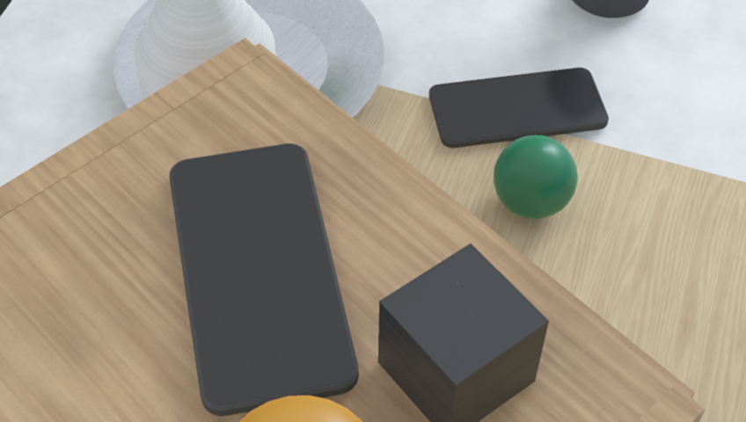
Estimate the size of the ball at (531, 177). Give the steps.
Physical size ≈ 6.5 cm
Edges: (493, 177), (577, 177)
Size in pixels = 577 - 493 = 84 px
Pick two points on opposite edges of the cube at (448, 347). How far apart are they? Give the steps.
Physical size ≈ 6.8 cm
Edges: (402, 388), (516, 288)
Size in pixels = √((516 - 402)² + (388 - 288)²) = 152 px
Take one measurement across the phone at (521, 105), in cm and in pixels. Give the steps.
Physical size ≈ 14.7 cm
Edges: (434, 117), (600, 96)
Size in pixels = √((600 - 434)² + (117 - 96)²) = 167 px
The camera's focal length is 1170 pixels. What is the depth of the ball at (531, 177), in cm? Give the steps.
Distance from the camera = focal length × physical size / size in pixels = 1170 × 6.5 / 84 = 90.5 cm
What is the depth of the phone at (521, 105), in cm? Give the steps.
Distance from the camera = focal length × physical size / size in pixels = 1170 × 14.7 / 167 = 103.0 cm
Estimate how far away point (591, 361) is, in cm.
52.3
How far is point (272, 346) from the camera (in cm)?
51.7
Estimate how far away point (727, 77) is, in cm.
104.7
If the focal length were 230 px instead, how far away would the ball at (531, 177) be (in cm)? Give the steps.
Distance from the camera = focal length × physical size / size in pixels = 230 × 6.5 / 84 = 17.8 cm
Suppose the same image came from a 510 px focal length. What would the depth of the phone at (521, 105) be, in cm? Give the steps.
Distance from the camera = focal length × physical size / size in pixels = 510 × 14.7 / 167 = 44.9 cm
